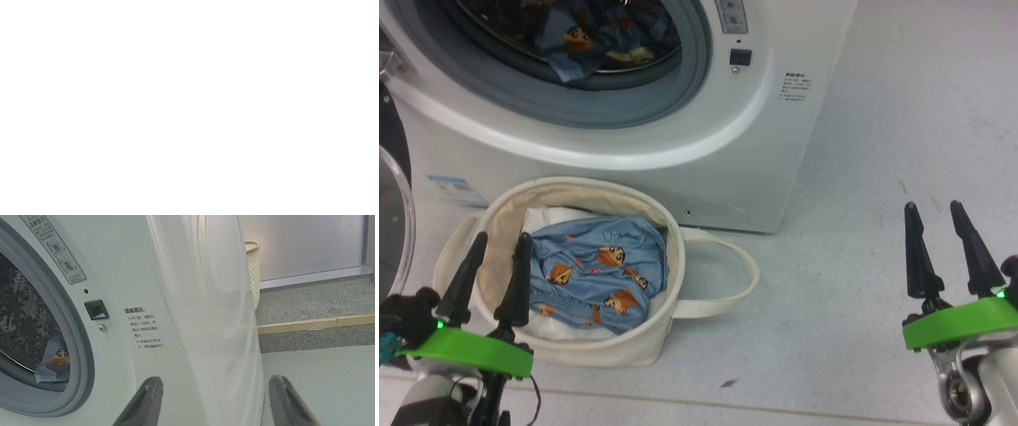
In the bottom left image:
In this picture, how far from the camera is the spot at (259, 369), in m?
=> 0.671m
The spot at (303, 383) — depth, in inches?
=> 28.8in
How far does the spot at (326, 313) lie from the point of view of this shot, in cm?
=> 83.0cm
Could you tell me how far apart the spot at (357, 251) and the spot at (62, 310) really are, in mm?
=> 1081mm
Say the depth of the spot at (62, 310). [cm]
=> 31.5cm
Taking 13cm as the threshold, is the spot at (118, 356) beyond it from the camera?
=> yes
